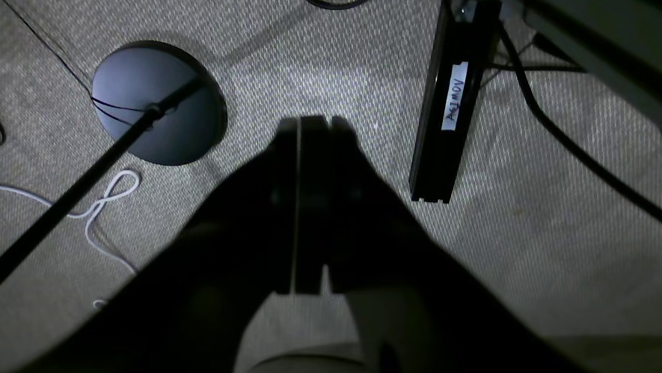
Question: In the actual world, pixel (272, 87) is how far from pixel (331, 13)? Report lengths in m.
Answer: 0.14 m.

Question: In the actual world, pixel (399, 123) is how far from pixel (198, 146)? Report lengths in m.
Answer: 0.33 m.

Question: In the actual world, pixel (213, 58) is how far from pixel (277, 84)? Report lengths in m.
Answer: 0.11 m.

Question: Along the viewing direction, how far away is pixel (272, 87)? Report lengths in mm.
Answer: 621 mm.

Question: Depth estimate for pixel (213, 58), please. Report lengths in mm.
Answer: 609 mm.

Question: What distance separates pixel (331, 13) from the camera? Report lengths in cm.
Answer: 55 cm.

